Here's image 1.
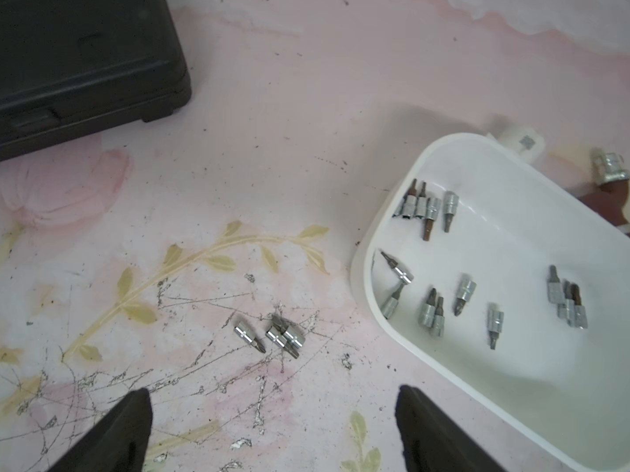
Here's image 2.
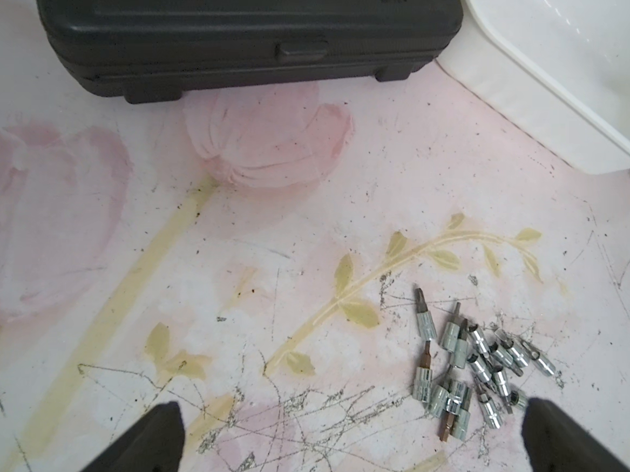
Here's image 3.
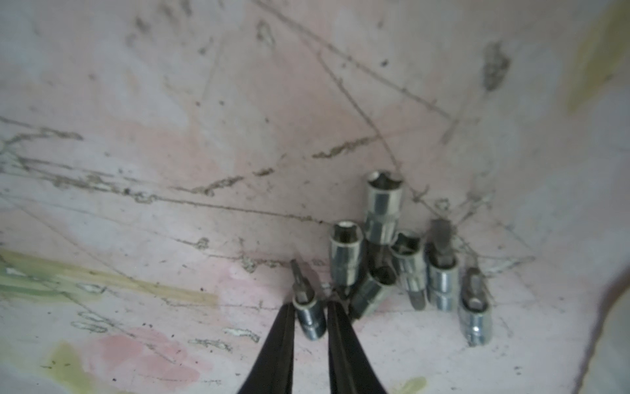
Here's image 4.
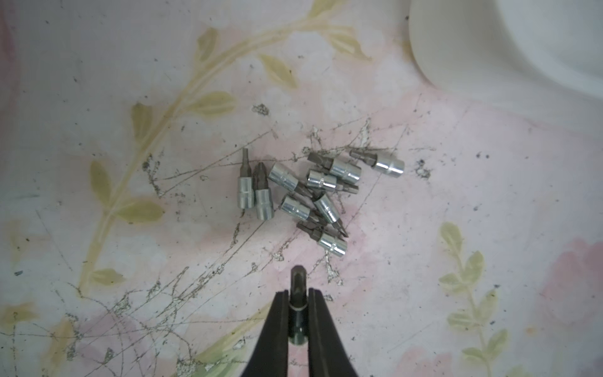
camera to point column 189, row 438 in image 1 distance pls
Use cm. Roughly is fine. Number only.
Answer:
23
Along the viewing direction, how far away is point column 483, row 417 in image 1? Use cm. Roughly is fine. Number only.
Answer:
29
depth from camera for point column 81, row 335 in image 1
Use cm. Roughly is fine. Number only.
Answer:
22
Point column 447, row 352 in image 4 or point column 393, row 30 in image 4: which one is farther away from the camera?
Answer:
point column 447, row 352 in image 4
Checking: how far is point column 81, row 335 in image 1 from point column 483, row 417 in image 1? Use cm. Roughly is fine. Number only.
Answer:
36
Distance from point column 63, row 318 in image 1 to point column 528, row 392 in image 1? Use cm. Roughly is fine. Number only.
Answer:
42
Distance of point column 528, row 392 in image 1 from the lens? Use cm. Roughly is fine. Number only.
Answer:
30
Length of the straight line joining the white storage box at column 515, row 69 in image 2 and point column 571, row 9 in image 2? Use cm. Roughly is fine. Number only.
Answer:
17
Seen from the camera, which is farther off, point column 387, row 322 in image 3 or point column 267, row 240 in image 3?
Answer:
point column 387, row 322 in image 3
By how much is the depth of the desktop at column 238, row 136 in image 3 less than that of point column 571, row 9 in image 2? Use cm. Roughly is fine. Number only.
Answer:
27
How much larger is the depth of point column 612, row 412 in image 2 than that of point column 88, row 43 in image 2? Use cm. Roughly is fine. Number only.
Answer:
13
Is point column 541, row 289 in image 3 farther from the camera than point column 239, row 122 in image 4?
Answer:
No
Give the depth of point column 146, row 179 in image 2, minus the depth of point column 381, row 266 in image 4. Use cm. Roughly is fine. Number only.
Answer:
7
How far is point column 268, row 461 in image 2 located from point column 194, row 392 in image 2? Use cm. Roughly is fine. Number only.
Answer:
6
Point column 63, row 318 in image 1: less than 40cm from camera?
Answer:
Yes
